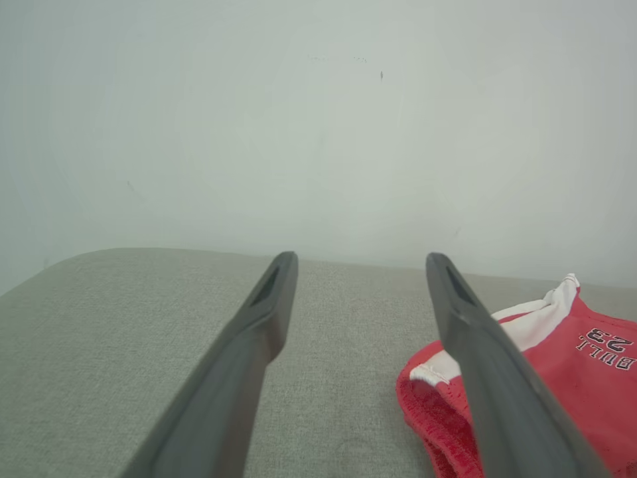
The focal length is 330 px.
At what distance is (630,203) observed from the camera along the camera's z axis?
53.5 cm

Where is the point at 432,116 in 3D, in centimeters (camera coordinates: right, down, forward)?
(18.2, -19.5, 49.4)

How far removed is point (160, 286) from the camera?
1.157 feet

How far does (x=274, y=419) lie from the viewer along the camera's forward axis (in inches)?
8.57

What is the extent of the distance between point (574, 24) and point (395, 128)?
0.309m

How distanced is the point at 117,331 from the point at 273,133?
1.152ft

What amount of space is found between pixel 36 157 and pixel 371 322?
60.8 cm

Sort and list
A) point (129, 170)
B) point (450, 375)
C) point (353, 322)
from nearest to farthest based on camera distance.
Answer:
point (450, 375) < point (353, 322) < point (129, 170)

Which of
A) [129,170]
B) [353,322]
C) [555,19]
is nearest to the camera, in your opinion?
[353,322]

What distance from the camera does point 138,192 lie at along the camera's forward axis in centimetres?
56.8

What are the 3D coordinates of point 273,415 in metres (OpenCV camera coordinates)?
(-0.030, 0.118, 0.221)

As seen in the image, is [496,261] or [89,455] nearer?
[89,455]

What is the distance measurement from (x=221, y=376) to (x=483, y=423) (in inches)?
2.19

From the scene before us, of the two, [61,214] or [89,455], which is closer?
[89,455]

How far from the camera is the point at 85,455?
0.197 meters

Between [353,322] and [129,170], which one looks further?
[129,170]

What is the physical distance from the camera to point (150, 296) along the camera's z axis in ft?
1.105

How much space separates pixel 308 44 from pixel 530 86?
35.0 cm

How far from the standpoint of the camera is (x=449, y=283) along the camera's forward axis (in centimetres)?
9.0

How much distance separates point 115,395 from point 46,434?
1.60 inches

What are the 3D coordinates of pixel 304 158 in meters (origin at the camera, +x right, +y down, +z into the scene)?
(-0.023, -0.132, 0.531)

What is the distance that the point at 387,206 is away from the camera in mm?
559

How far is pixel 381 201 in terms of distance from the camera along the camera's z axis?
21.87 inches
